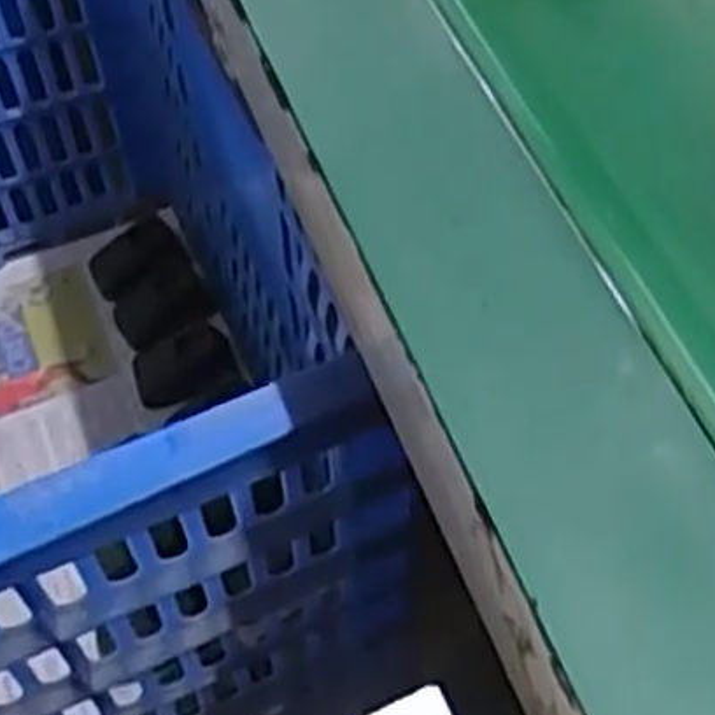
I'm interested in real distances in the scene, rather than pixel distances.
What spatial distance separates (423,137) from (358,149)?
0.017 meters

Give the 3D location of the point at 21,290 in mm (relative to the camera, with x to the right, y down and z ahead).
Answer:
(-246, -52, 859)

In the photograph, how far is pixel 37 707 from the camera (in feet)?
1.550

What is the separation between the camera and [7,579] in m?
0.362

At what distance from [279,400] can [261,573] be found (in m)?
0.148

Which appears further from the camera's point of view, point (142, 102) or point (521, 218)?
point (142, 102)

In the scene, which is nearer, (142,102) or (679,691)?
(679,691)

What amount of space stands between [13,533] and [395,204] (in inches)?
5.78

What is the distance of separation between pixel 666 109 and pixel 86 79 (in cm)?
58.9

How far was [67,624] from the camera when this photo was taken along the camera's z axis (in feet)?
1.386

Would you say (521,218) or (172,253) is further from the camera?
(172,253)

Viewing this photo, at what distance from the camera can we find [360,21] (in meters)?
0.310

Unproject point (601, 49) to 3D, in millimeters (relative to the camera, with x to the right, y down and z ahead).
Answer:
(70, -89, 316)

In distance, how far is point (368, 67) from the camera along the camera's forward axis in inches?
11.90

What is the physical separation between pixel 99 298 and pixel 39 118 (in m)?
0.139

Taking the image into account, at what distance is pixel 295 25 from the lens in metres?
0.317

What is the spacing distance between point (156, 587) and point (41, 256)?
499 millimetres

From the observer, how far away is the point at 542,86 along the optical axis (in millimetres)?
311

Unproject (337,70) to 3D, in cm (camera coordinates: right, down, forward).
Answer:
(-0.6, -7.8, 30.3)

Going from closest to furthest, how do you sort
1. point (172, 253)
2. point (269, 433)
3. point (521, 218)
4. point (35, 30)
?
point (521, 218)
point (269, 433)
point (35, 30)
point (172, 253)

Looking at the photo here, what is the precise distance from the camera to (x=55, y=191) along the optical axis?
2.838ft

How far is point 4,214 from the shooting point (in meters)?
0.865

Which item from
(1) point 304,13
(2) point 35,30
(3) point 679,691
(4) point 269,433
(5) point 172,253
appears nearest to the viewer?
(3) point 679,691
